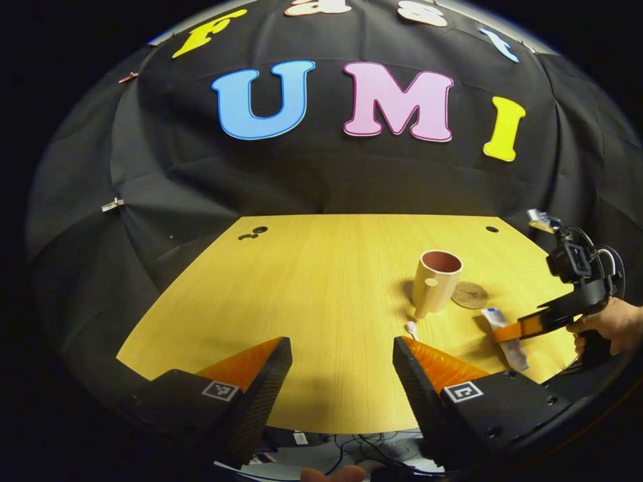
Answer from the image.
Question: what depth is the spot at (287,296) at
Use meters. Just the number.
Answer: 0.410

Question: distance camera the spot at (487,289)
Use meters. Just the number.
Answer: 0.358

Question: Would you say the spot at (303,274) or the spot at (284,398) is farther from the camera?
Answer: spot at (303,274)

